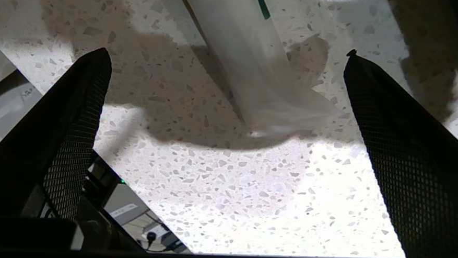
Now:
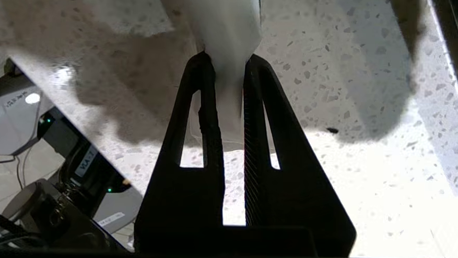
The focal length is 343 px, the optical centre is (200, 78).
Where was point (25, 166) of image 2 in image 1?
hidden
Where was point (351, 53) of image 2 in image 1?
[334, 34]
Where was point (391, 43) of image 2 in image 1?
[378, 25]
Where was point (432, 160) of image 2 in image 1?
hidden
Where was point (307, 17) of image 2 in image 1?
out of view
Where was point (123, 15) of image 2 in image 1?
out of view
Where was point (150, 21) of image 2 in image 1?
out of view
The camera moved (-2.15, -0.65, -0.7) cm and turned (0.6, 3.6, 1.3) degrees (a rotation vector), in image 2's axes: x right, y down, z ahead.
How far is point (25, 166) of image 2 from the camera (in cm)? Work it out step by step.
Same point in image 1: hidden, so can't triangulate
Estimated depth ≈ 120.3 cm
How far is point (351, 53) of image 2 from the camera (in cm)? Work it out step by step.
Same point in image 1: (334, 34)
Lens distortion: small
With the camera's turn undone = (334, 34) rotated by (-0.6, -3.6, -1.3) degrees = (309, 36)
Disparity in x = 309 − 351 = -42 px
Pixels from centre = 309 − 200 = 109 px
Depth = (focal length × move right − pixels from centre × move ahead) ÷ disparity = (343 × (-2.15) − 109 × (-0.7)) ÷ (-42) = (-737.45 − (-76.3)) ÷ (-42) = -661.15 ÷ (-42) = 15.7 cm
